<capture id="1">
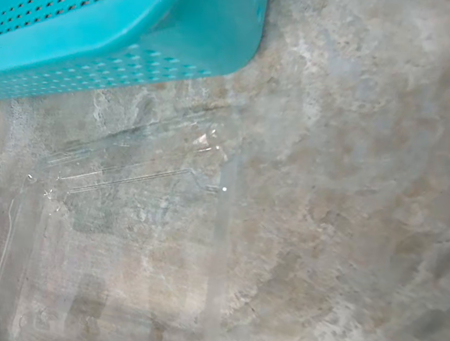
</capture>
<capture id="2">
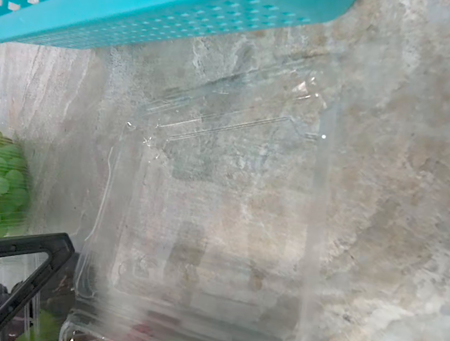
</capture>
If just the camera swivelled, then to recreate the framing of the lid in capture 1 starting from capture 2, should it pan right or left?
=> Right
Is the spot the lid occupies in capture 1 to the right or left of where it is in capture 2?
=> Left
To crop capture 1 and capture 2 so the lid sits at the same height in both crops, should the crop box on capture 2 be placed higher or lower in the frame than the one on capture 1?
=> Higher
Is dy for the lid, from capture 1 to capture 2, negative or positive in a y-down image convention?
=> Negative
